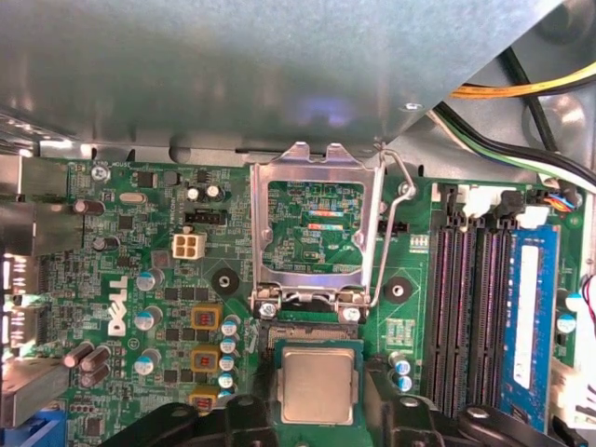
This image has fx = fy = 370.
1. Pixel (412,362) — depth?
About 16.0 cm
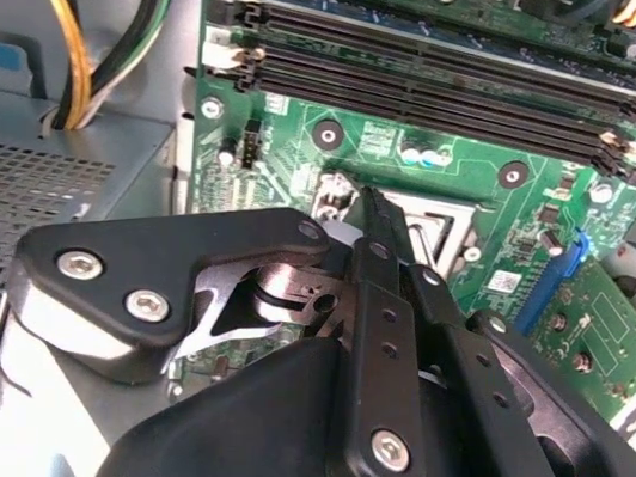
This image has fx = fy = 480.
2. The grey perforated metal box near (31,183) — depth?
About 13.9 cm
